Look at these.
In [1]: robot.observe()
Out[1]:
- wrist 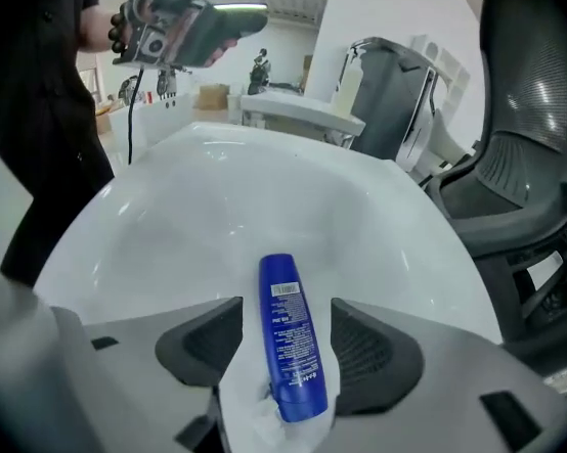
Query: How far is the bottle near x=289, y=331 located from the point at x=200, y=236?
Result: approximately 16.8 cm
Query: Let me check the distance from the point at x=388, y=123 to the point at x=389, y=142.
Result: approximately 13.4 cm
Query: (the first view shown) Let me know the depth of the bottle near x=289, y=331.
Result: approximately 13.1 cm
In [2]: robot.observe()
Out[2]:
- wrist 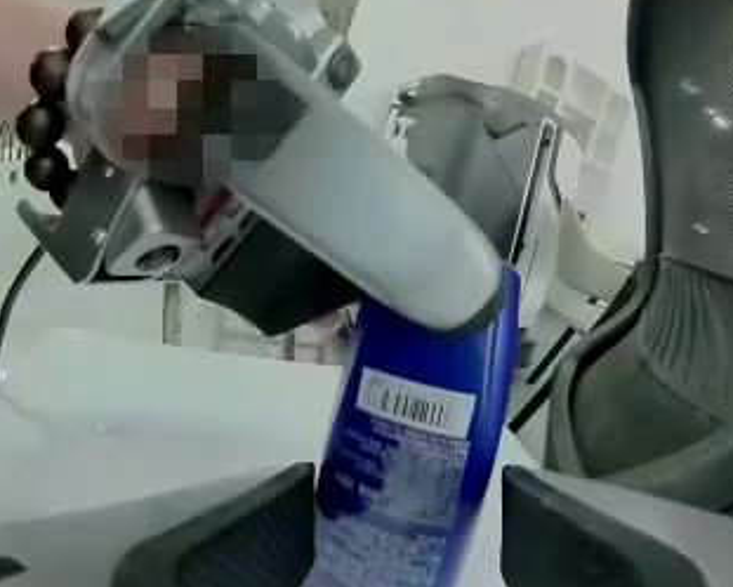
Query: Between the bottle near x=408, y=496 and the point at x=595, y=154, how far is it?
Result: approximately 295.6 cm
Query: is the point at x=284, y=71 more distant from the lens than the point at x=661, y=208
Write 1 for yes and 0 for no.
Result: 0
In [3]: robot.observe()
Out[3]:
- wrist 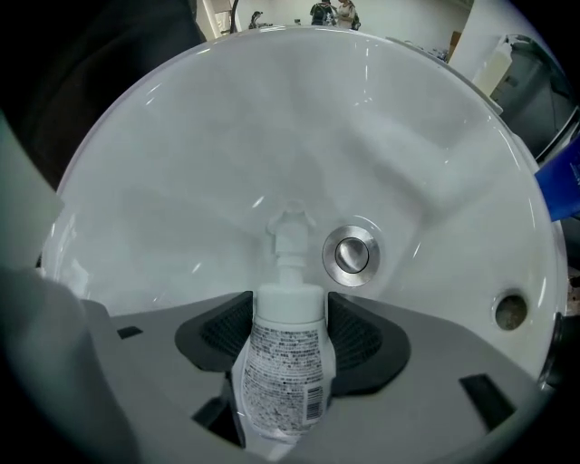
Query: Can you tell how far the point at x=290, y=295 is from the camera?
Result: approximately 7.3 cm
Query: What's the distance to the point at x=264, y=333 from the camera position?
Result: approximately 7.0 cm
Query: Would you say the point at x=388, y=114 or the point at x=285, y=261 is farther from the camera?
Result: the point at x=388, y=114
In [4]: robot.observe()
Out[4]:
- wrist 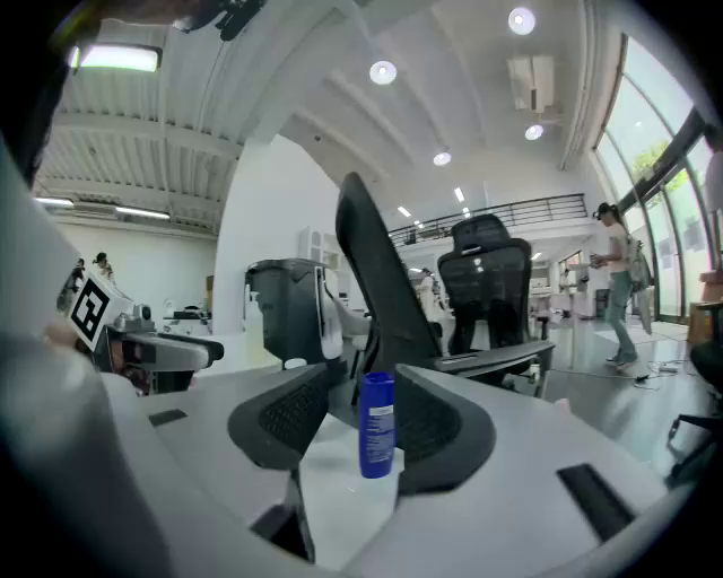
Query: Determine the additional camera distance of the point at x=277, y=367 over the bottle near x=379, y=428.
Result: approximately 40.6 cm
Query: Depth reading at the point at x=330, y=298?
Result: approximately 136.7 cm
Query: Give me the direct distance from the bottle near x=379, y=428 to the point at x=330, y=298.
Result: approximately 121.8 cm
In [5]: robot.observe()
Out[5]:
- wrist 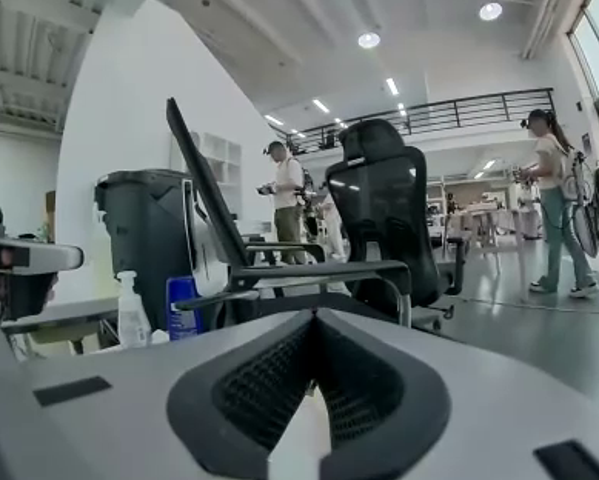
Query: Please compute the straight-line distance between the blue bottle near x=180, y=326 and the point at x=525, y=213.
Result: approximately 208.7 cm
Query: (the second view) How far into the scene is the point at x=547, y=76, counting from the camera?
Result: approximately 200.3 cm
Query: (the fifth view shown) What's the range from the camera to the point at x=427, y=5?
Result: approximately 294.2 cm
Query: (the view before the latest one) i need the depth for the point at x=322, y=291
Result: approximately 130.4 cm
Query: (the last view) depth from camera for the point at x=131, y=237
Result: approximately 115.3 cm
